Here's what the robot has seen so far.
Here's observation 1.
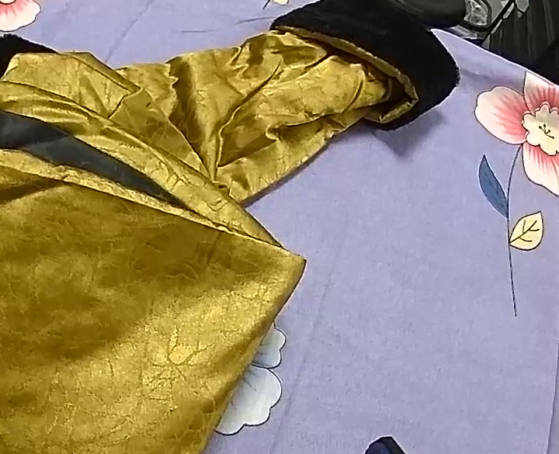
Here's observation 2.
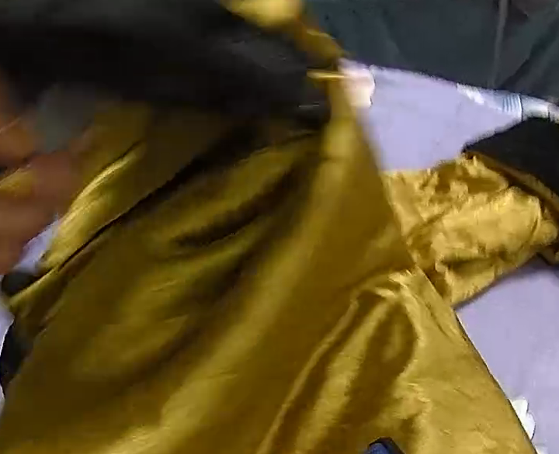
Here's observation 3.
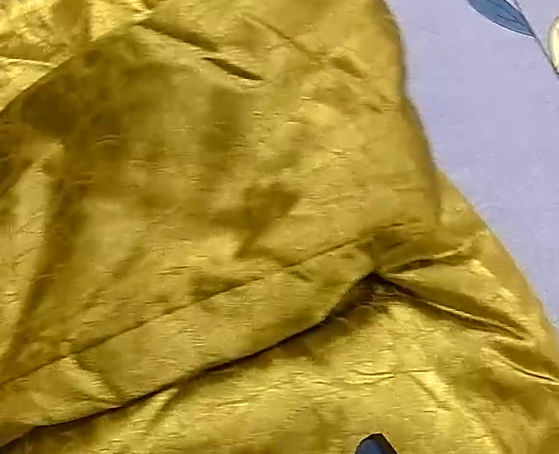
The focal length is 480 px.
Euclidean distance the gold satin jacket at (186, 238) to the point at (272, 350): 1.8 inches
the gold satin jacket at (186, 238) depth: 6.0 inches
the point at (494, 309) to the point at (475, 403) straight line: 1.4 inches
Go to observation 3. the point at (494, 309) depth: 6.3 inches
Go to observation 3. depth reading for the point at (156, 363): 5.7 inches
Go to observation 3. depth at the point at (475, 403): 5.7 inches
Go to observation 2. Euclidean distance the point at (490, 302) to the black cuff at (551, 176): 4.3 inches
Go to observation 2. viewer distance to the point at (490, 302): 13.8 inches
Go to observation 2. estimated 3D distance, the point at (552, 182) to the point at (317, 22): 36.8 inches
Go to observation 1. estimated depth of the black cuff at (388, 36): 15.2 inches
